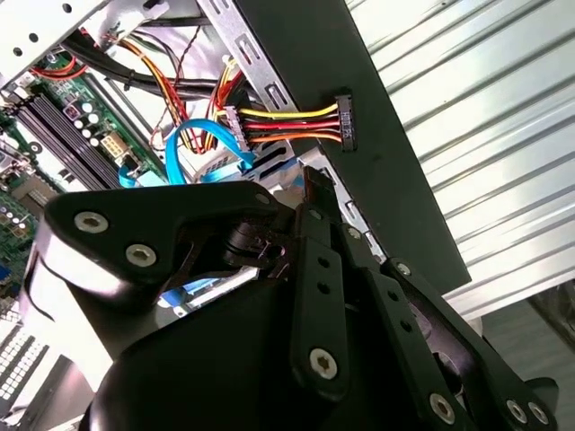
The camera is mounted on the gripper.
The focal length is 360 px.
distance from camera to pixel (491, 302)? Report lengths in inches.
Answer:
Estimated at 18.0 in.
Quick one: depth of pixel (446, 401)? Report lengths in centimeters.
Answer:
I'd estimate 6.9 cm.
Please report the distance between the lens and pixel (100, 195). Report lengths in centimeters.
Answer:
Around 8.0 cm.
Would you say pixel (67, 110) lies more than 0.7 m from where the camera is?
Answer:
No
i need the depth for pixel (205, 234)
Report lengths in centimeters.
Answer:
It's 10.1 cm away.
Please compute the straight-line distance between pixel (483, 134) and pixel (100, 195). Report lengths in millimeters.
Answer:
About 364 mm apart.
